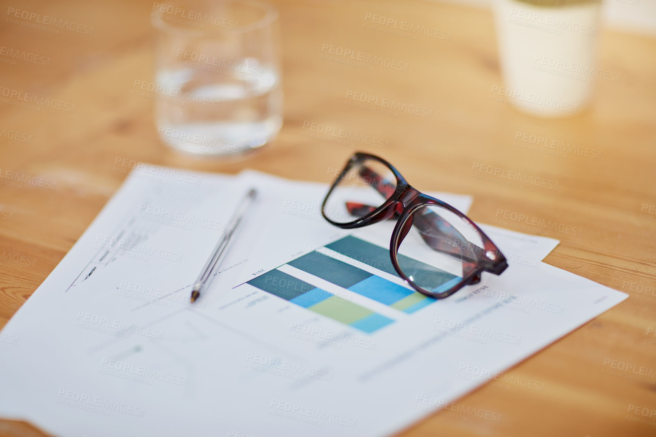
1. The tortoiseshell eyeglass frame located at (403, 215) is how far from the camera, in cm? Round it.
approximately 55 cm
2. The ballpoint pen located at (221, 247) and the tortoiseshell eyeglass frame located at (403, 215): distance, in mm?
approximately 126 mm
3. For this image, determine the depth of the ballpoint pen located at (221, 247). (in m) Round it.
approximately 0.56 m
